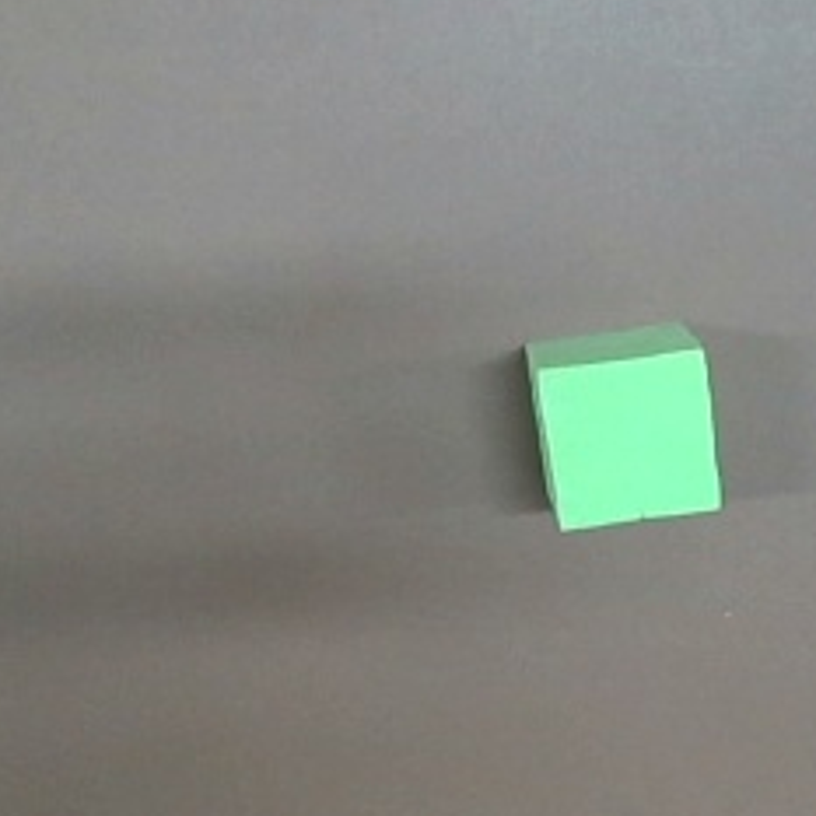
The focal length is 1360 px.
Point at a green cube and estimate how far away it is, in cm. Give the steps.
Pixel: (628, 443)
Endpoints: (542, 438), (708, 415)
Size in the image = √((708 − 542)² + (438 − 415)²) = 168 px
Real size ≈ 5.9 cm
Distance = focal length × real size ÷ size in the image = 1360 × 5.9 ÷ 168 = 47.8 cm
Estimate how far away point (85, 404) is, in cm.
53.7
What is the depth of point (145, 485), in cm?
54.6
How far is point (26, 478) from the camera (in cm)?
54.6
